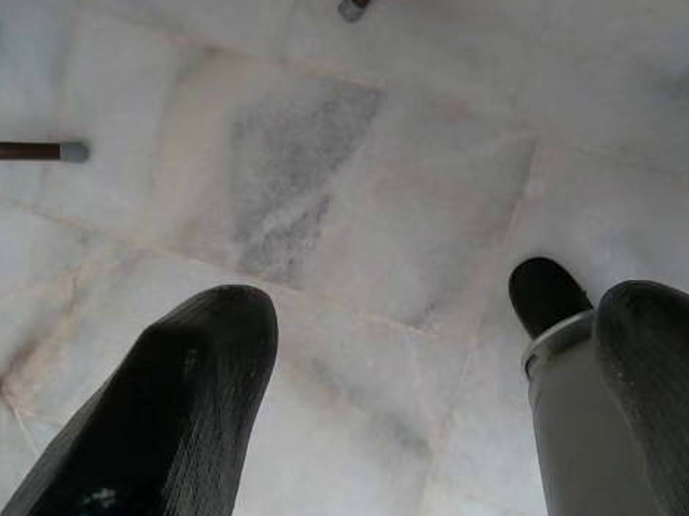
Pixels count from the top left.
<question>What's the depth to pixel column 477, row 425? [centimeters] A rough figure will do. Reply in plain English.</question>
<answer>Measured from the camera, pixel column 477, row 425 is 63cm away.</answer>
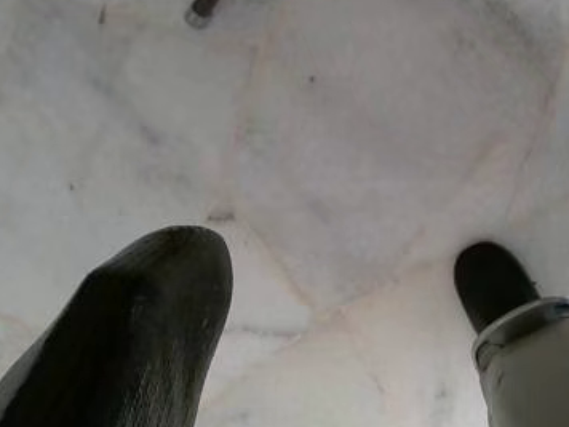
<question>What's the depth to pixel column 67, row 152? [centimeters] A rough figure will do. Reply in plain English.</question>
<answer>Measured from the camera, pixel column 67, row 152 is 78cm away.</answer>
